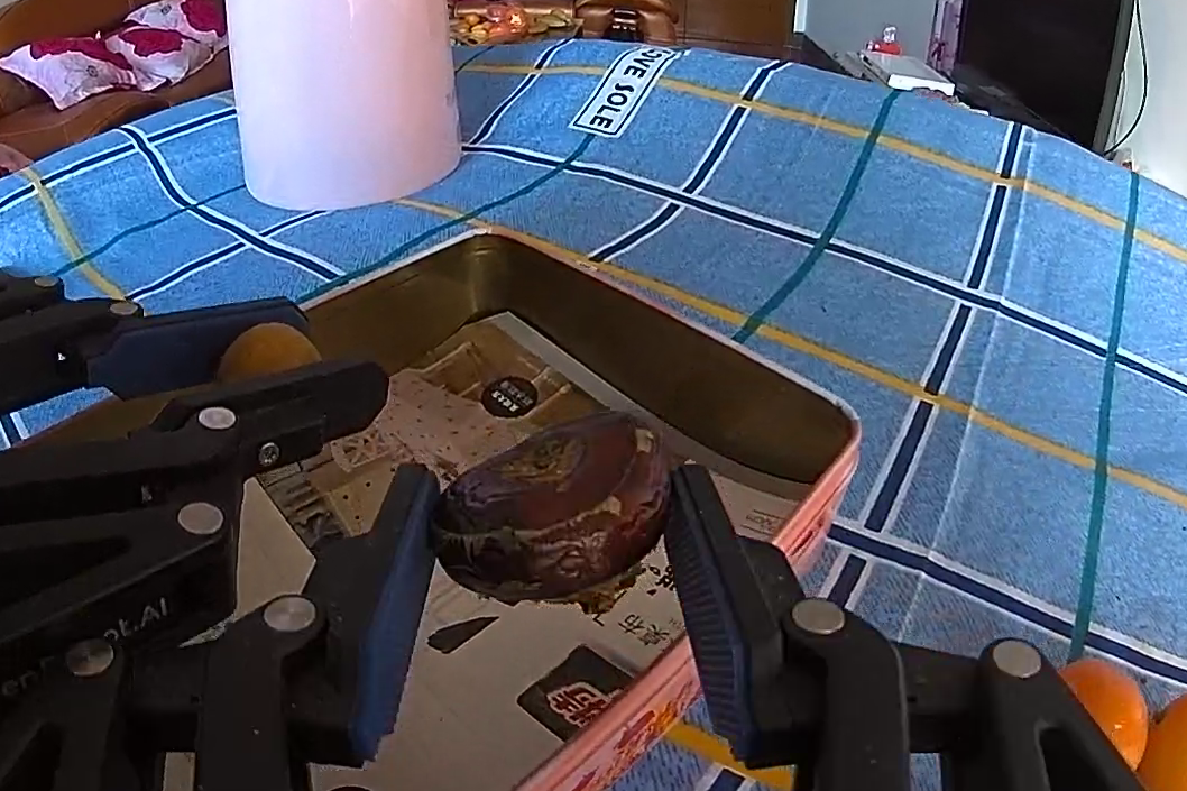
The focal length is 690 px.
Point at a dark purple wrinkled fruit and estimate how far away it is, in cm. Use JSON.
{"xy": [553, 516], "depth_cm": 9.8}
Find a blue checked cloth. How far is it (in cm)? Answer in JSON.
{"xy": [1114, 401], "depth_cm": 21.8}
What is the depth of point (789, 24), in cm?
400.8
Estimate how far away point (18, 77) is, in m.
1.719
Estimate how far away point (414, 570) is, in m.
0.093
